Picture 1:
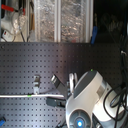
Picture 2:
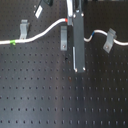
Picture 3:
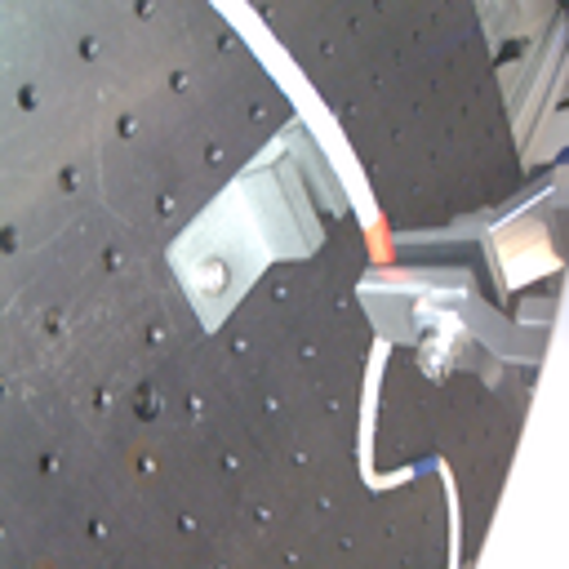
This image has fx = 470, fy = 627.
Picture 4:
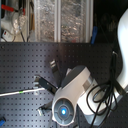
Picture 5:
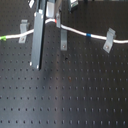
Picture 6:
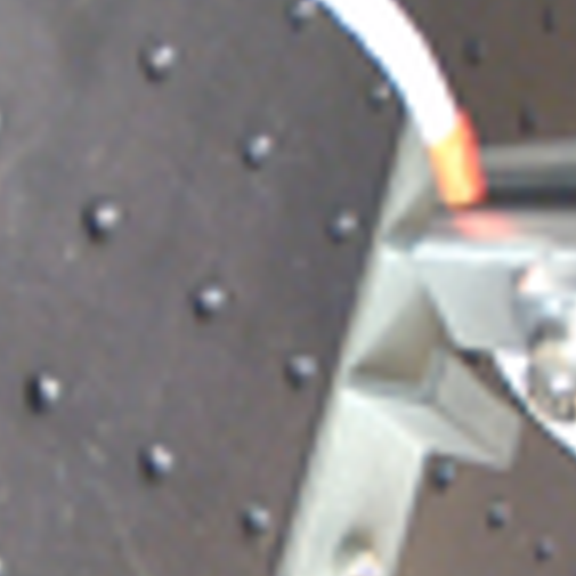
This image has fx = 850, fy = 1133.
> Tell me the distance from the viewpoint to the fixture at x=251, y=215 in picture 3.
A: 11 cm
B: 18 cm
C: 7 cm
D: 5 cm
B: 18 cm
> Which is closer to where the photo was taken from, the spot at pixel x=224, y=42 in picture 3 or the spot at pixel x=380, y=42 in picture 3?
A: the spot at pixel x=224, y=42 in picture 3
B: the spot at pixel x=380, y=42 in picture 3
A: the spot at pixel x=224, y=42 in picture 3
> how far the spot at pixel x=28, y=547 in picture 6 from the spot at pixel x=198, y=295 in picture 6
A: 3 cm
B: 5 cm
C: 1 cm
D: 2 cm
B: 5 cm
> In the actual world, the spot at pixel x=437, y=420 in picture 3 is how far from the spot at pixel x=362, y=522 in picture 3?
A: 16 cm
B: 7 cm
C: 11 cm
B: 7 cm
